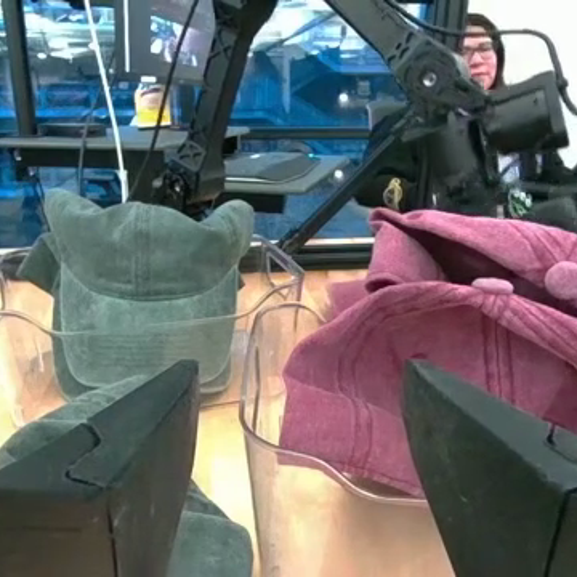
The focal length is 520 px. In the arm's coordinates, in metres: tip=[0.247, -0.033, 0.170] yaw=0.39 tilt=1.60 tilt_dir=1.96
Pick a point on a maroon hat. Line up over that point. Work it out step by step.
Maroon hat: at (539, 311)
Spot straight below the gripper: below the picture
Gap right in the picture ≈ 0.115 m
Gap up in the picture ≈ 0.118 m
Picture right, in the arm's axes = (cos(yaw), sin(yaw)) = (cos(0.39), sin(0.39)) = (0.925, 0.380)
Picture up, in the arm's axes = (-sin(yaw), cos(yaw)) = (-0.380, 0.925)
Move = gap right × picture right + gap up × picture up = 0.115 × (0.925, 0.380) + 0.118 × (-0.380, 0.925) = (0.062, 0.153) m
New position = tip + move = (0.247, -0.033) + (0.062, 0.153) = (0.309, 0.120) m
Distance to move = √(0.062² + 0.153²) = 0.165 m
Lined up to begin with (within 0.02 m)? 0.165 ≥ 0.02, so no
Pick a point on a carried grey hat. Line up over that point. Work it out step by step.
Carried grey hat: at (133, 265)
Spot straight below the gripper: below the picture
Gap right in the picture ≈ -0.112 m
Gap up in the picture ≈ 0.312 m
Picture right, in the arm's axes = (cos(yaw), sin(yaw)) = (cos(0.39), sin(0.39)) = (0.925, 0.380)
Picture up, in the arm's axes = (-sin(yaw), cos(yaw)) = (-0.380, 0.925)
Move = gap right × picture right + gap up × picture up = -0.112 × (0.925, 0.380) + 0.312 × (-0.380, 0.925) = (-0.222, 0.246) m
New position = tip + move = (0.247, -0.033) + (-0.222, 0.246) = (0.025, 0.213) m
Distance to move = √((-0.222)² + 0.246²) = 0.331 m
Lined up to begin with (within 0.02 m)? 0.331 ≥ 0.02, so no
